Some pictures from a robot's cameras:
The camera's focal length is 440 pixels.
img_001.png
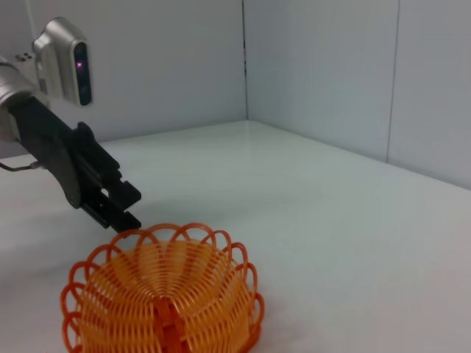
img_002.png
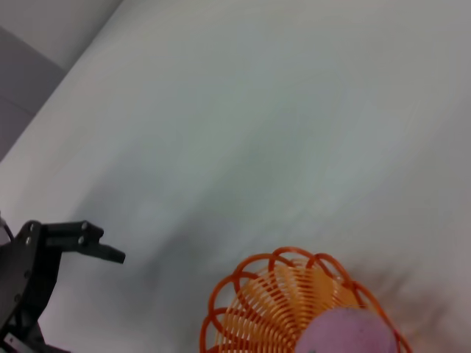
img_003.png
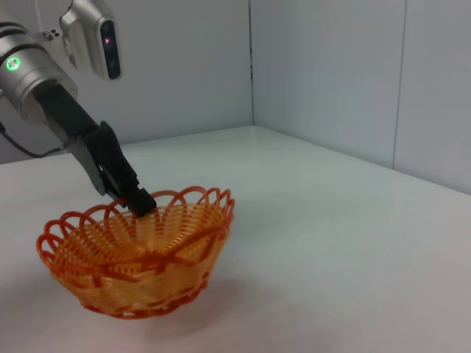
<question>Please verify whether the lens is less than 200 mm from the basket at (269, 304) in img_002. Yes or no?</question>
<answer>no</answer>
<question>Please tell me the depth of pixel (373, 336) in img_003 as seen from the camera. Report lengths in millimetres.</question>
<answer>approximately 301 mm</answer>
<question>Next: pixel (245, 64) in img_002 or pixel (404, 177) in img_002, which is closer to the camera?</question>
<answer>pixel (404, 177) in img_002</answer>
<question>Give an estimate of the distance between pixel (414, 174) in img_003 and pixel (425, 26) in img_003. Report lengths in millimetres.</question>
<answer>approximately 194 mm</answer>
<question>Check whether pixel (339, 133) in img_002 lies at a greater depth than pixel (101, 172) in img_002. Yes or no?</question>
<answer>no</answer>
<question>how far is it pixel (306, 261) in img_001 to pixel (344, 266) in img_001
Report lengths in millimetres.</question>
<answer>approximately 33 mm</answer>
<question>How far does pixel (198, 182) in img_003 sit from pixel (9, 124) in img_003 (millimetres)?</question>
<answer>approximately 607 mm</answer>
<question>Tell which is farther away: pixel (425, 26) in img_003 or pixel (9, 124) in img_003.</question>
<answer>pixel (9, 124) in img_003</answer>
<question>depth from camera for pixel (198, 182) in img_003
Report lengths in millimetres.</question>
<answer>approximately 622 mm</answer>
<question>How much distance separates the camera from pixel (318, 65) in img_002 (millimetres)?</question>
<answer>approximately 387 mm</answer>
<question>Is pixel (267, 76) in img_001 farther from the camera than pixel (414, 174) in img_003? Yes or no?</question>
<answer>yes</answer>
